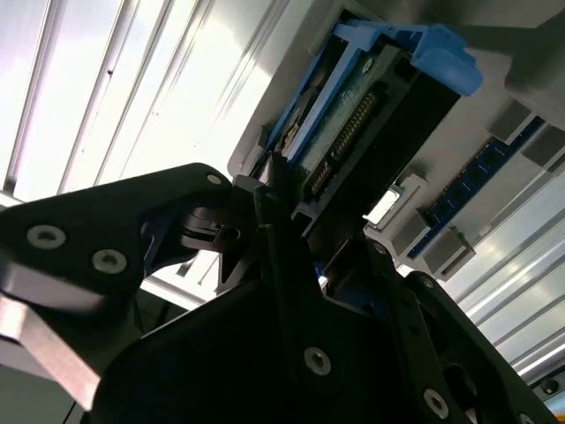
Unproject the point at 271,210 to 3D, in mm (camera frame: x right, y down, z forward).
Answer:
(-3, 0, 107)

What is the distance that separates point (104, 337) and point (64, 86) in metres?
0.250

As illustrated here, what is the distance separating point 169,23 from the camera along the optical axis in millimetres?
227

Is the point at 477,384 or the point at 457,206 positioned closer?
the point at 477,384

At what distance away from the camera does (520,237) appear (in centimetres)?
30.1

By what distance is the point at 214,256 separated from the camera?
0.323 meters

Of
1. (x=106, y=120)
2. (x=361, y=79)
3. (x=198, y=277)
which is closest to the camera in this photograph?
(x=361, y=79)

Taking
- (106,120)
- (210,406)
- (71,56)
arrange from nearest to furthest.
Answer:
(210,406), (71,56), (106,120)

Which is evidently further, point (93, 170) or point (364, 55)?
point (93, 170)

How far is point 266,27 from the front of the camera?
0.226 metres

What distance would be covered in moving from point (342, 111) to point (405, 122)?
0.110ft

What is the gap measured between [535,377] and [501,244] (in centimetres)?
20.2

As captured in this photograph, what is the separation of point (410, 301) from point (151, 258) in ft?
0.235

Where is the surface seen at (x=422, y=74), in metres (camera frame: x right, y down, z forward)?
(0.039, -0.038, 0.096)

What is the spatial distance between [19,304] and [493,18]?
27.1cm

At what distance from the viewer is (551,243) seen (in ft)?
0.996

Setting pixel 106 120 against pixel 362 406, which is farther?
pixel 106 120

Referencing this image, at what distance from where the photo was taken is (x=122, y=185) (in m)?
0.087

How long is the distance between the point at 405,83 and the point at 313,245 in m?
0.058

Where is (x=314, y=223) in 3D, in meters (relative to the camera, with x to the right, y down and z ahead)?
(0.011, 0.004, 0.116)

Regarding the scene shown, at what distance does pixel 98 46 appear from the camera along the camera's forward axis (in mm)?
235

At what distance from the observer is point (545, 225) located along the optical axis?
295 millimetres

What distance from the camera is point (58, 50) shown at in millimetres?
237
